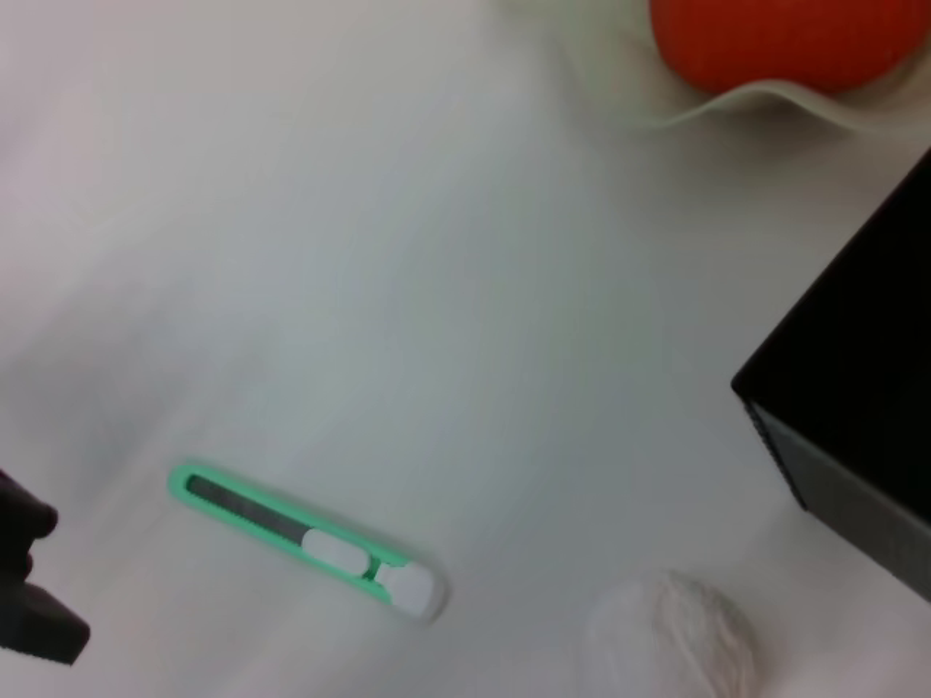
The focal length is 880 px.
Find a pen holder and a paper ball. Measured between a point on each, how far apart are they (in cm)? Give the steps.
Pen holder: pixel (858, 422), depth ≈ 24.5 cm
Paper ball: pixel (672, 634), depth ≈ 25.1 cm
Gap across the image ≈ 7.9 cm
Depth gap = 25.1 - 24.5 = 0.6 cm
Distance = √(gap across the image² + depth gap²) = √(7.9² + 0.6²) = 7.9 cm
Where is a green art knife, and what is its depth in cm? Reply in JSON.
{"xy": [306, 543], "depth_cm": 30.2}
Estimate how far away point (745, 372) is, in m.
0.158
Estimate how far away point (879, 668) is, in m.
0.228
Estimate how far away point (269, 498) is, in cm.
32.0
